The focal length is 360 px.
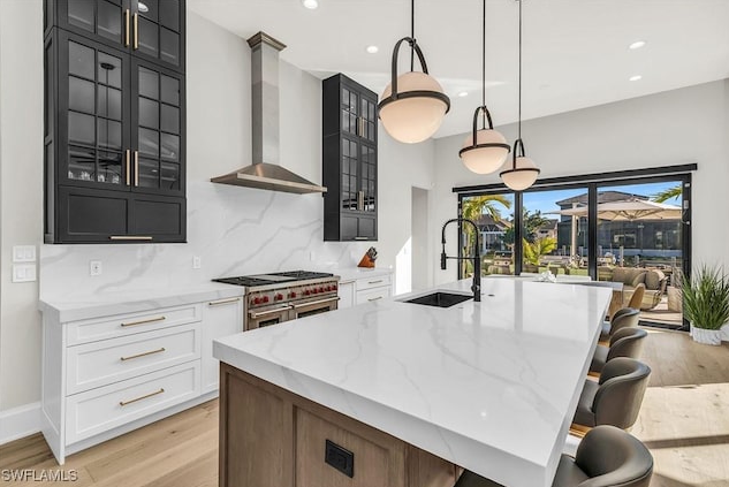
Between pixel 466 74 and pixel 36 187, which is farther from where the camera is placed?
pixel 466 74

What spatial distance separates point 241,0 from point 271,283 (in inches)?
92.8

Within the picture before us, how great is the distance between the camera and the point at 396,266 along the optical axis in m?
5.83

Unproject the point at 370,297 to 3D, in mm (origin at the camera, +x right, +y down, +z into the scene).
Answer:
(70, 649, 4258)

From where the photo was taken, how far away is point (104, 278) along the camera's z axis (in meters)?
2.59

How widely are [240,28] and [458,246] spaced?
5181 mm

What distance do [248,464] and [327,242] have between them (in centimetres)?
331

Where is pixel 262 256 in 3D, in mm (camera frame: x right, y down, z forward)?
(-1062, 131, 3689)

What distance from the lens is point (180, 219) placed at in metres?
2.71

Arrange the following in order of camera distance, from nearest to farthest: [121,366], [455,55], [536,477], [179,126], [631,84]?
[536,477]
[121,366]
[179,126]
[455,55]
[631,84]

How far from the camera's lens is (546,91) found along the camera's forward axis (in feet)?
15.4

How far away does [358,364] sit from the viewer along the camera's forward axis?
1.10 m

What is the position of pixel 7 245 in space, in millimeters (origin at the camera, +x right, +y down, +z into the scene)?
(-2247, 14, 2248)

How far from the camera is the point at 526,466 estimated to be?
63 cm

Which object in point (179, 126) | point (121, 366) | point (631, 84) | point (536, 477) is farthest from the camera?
point (631, 84)

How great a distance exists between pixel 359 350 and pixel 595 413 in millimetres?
970

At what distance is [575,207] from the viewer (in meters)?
5.60

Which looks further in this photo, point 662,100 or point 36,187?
point 662,100

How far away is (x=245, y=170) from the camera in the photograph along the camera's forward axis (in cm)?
312

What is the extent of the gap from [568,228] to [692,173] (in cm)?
162

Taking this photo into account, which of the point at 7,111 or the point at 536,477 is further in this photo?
the point at 7,111

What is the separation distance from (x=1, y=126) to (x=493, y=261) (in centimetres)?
634

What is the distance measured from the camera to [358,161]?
4.52 metres
